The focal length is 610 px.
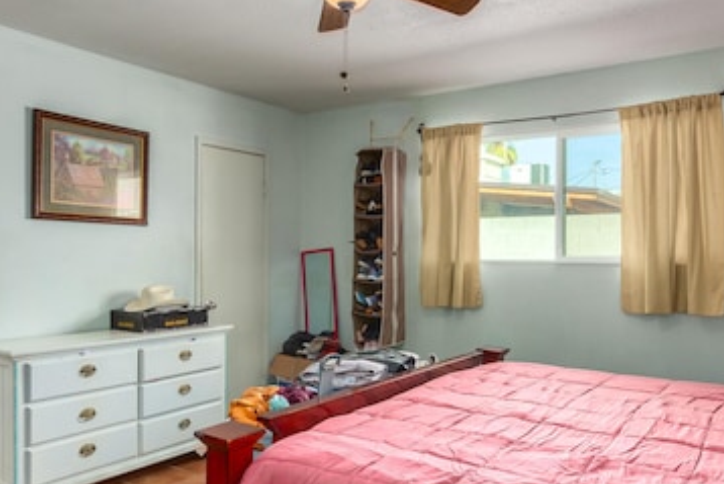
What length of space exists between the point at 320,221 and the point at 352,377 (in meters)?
2.34

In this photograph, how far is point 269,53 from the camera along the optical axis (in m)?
3.57

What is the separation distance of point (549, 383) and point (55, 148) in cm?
288

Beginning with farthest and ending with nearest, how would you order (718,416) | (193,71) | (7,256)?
(193,71) > (7,256) > (718,416)

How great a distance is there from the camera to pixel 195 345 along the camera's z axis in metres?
3.68

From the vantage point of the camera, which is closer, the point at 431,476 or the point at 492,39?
the point at 431,476

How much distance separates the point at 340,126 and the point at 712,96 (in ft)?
8.60

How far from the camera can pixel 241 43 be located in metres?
3.40

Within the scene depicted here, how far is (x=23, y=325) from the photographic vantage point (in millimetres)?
3328

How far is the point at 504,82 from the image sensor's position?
4082 mm

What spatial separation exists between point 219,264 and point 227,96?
3.98 ft

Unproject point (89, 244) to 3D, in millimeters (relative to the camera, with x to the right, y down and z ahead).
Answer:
(-1584, 19, 3645)

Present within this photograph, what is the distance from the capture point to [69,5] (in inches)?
116

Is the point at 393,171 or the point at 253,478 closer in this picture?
the point at 253,478

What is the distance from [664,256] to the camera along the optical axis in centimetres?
339

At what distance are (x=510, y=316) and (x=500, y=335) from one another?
0.14m

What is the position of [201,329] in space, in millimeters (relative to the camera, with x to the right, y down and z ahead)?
(-966, 532, 3716)

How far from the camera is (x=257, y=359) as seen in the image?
4.71 meters

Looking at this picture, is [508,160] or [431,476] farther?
[508,160]

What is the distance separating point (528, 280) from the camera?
3.93m

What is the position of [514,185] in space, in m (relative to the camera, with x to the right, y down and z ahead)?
(1.03, -0.37, 4.07)

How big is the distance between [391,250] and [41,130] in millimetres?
2236

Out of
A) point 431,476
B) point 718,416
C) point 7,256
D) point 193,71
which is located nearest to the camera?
point 431,476
